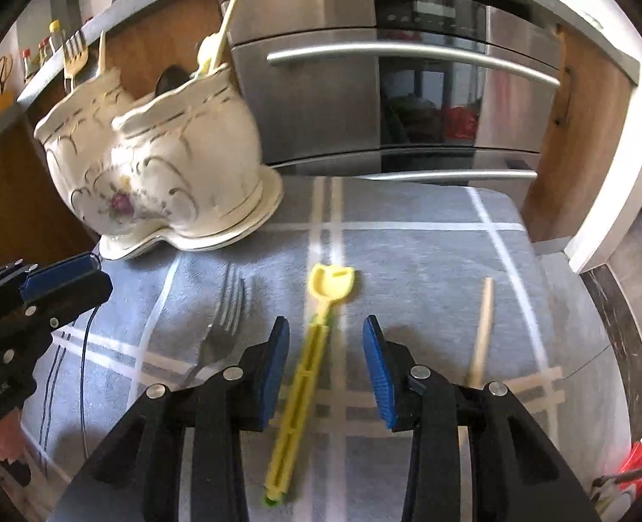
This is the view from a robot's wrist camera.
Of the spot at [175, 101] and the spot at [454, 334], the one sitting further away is the spot at [454, 334].
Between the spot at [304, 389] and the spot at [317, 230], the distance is 0.109 meters.
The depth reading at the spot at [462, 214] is 0.178 meters.
